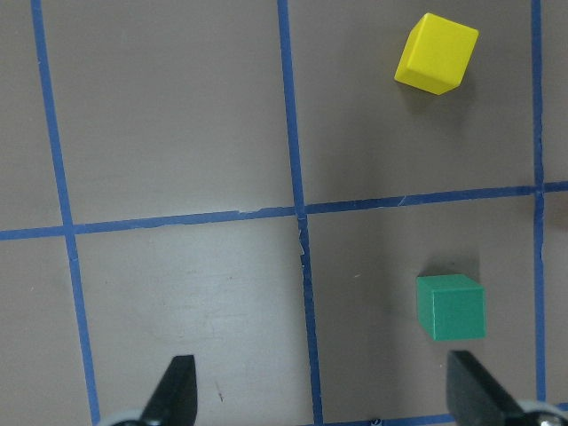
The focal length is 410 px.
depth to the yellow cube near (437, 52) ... 35.2 cm.
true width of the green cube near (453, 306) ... 6.3 cm.
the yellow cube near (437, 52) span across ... 5.8 cm.
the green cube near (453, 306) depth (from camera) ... 37.5 cm.
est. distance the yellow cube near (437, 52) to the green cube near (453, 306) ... 22.5 cm.
